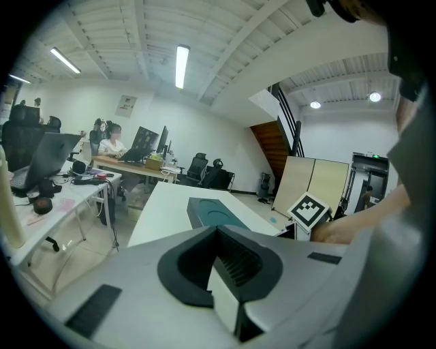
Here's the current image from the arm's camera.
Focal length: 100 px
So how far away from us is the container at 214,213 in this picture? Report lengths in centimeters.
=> 38 centimetres
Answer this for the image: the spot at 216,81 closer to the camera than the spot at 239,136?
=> Yes
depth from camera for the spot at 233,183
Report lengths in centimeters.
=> 444 centimetres
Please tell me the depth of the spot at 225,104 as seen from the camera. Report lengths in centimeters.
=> 282 centimetres
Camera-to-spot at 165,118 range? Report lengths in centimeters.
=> 282 centimetres
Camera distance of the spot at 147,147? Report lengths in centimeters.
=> 115 centimetres
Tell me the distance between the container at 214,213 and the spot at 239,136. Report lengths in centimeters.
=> 425 centimetres
